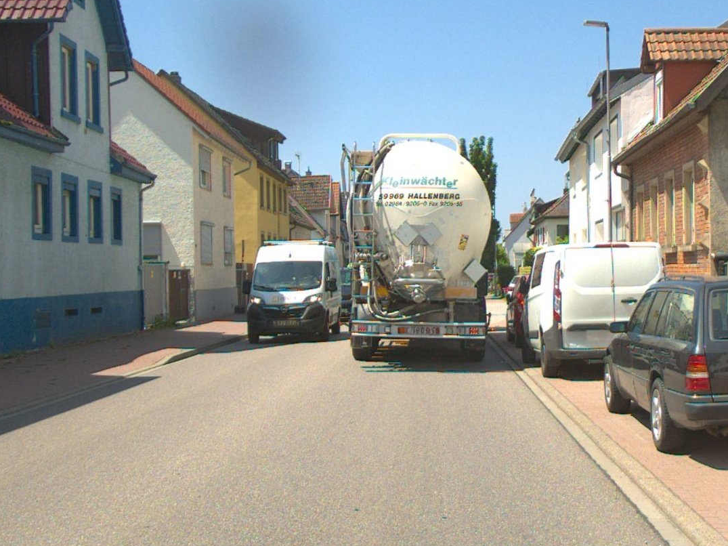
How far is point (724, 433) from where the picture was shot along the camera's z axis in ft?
27.8

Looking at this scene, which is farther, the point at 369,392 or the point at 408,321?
the point at 408,321

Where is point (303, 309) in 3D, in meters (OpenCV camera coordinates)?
(-1.53, 0.90, 28.17)

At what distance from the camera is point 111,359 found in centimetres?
2183

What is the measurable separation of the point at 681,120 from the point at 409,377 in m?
8.81

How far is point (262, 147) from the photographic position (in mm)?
61917

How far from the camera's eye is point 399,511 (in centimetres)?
726

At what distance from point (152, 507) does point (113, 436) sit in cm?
391

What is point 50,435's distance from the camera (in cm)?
1149

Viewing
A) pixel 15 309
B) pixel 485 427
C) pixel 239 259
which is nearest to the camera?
pixel 485 427

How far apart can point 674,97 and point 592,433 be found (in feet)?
53.8

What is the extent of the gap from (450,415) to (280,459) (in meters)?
3.60

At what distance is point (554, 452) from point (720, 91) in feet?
41.2

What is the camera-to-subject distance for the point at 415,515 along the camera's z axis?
23.8 ft

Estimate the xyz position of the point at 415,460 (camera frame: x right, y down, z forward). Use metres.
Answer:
(0.43, 1.51, 9.22)

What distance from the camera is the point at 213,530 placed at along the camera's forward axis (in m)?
6.74

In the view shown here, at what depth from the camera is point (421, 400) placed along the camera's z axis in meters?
14.0

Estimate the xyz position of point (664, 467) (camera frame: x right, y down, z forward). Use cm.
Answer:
(238, 147, 849)

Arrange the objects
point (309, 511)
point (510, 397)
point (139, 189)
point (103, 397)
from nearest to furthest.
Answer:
point (309, 511) < point (510, 397) < point (103, 397) < point (139, 189)

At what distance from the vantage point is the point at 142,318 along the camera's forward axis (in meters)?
32.5

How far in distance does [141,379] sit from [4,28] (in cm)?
1045

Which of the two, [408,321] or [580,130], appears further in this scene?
[580,130]

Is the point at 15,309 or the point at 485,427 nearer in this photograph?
the point at 485,427
